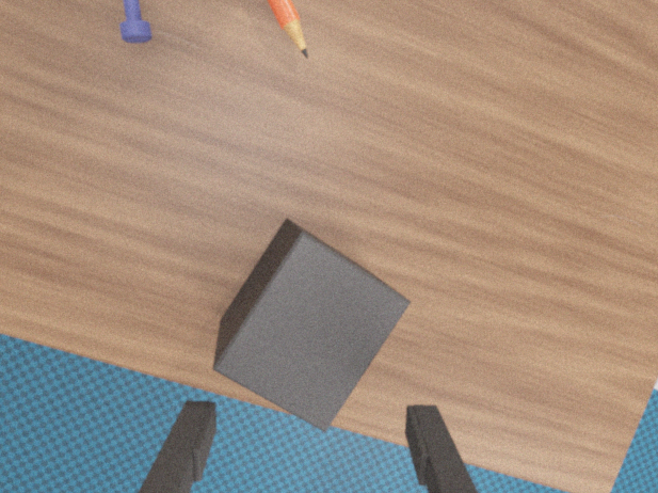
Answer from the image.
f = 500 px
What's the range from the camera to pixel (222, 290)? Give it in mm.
Approx. 217 mm.
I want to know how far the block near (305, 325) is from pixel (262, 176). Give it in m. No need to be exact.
Approx. 0.08 m.
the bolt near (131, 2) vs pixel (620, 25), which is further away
Pixel (620, 25).
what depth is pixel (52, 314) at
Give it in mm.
Approx. 206 mm.
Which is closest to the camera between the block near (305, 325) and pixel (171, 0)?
The block near (305, 325).
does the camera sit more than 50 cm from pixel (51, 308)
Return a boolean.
False
